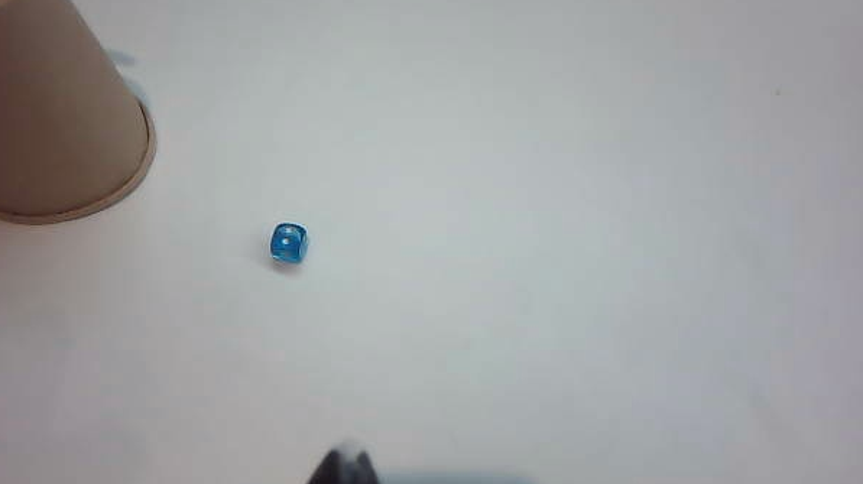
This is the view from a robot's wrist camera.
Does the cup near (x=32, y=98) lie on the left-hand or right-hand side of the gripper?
left
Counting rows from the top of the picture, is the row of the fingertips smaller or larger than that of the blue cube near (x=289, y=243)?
Larger
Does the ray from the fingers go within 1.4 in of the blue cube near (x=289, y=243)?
No
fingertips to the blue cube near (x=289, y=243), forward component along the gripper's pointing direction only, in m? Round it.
0.14
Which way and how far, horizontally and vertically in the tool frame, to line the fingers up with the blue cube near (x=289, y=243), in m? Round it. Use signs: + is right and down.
(-0.04, 0.06)
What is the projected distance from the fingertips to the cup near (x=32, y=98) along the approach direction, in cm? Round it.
14
